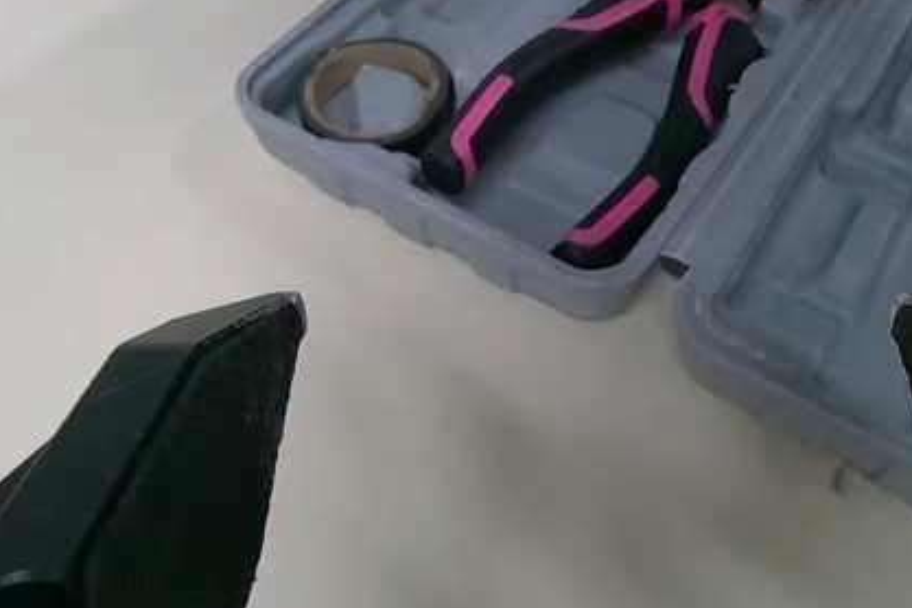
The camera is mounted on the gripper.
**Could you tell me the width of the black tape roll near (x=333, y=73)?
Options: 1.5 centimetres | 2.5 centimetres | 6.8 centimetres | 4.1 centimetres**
4.1 centimetres

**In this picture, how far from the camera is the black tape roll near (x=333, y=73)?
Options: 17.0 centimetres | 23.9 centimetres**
23.9 centimetres

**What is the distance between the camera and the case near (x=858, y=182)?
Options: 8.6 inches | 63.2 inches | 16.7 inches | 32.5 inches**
8.6 inches

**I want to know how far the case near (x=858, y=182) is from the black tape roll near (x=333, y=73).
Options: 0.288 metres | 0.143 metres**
0.143 metres

